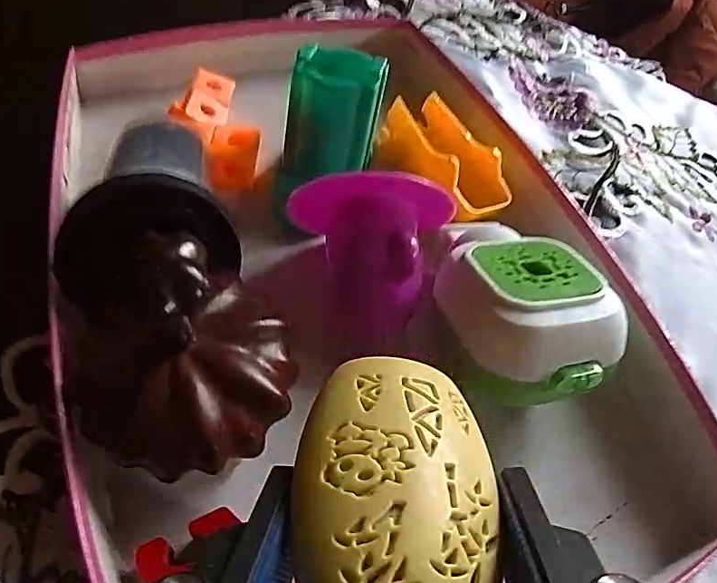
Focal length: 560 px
Is it the case that the spot at 385,255 is closer to the camera than the spot at 377,529? True or false?
Answer:
false
Do you have the pink-edged box in sight? True or false?
Answer:
true
Give the pixel coordinates of the yellow carved egg.
Answer:
401,570
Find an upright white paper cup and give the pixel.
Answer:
not visible
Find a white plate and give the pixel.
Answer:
not visible
Is the distance from the camera to the spot at 279,59 smaller than the distance from the camera to the spot at 214,93? True or false?
Answer:
false
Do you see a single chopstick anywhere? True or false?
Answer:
false
Camera distance of the green container located at 333,108? [cm]
Answer:
around 19.6 centimeters
